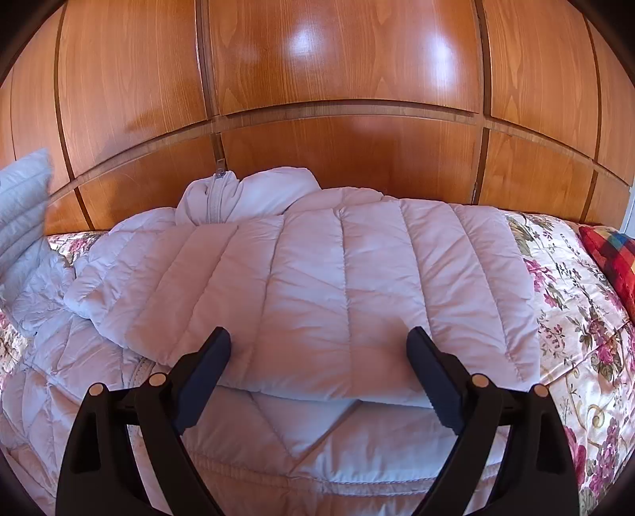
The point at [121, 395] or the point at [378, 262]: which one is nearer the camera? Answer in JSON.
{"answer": "point at [121, 395]"}
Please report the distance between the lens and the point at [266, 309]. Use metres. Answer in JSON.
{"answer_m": 0.134}
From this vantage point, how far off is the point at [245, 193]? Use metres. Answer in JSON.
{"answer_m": 0.237}
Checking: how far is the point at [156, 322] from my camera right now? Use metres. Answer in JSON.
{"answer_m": 0.132}
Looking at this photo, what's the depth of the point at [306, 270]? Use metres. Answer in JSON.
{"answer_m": 0.152}
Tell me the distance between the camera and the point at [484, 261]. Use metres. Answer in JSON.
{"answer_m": 0.138}
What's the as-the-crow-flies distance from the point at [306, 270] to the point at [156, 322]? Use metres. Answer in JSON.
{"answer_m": 0.105}
